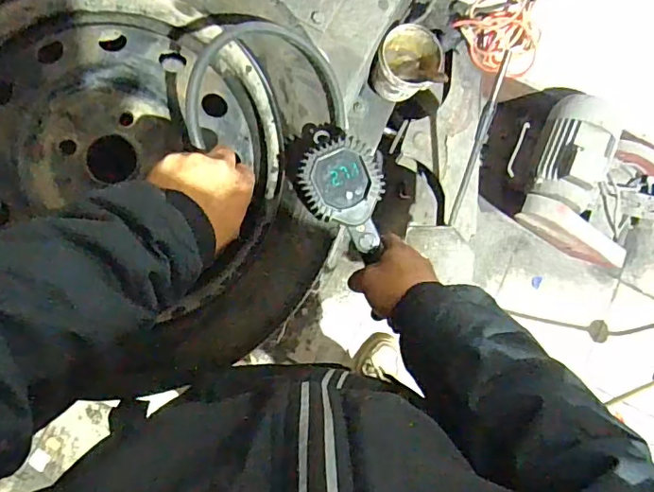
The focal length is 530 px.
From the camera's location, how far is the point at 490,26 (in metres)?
1.22

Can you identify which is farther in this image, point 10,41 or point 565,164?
point 565,164

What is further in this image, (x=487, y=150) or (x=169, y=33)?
(x=487, y=150)

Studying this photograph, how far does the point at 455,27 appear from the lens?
1167 millimetres

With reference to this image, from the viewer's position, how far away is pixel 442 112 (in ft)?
3.91

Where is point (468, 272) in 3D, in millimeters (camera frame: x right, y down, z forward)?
(309, 57, 1151)

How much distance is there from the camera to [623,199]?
1.43m

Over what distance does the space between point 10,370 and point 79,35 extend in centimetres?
42.3

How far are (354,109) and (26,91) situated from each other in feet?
2.36

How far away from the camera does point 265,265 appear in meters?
0.59

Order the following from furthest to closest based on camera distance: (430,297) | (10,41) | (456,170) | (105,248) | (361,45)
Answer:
(456,170) > (361,45) > (10,41) > (430,297) > (105,248)

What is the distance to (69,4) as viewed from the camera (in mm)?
579

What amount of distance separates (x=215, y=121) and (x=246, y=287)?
0.19 meters

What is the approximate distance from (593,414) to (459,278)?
2.602 ft

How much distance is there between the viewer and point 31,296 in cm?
30.5

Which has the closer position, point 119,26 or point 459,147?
point 119,26

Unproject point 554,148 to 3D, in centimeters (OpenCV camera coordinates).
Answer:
(56.2, -24.2, 129.9)

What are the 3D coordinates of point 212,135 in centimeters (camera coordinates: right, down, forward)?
(-12.9, -12.4, 59.1)

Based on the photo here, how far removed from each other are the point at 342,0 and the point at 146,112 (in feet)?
1.92

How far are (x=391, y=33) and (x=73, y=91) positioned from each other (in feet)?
2.27

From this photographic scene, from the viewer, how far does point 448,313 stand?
450mm

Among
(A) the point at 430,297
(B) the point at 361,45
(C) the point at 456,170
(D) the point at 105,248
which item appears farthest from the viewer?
(C) the point at 456,170

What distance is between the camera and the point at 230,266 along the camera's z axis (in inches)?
23.38
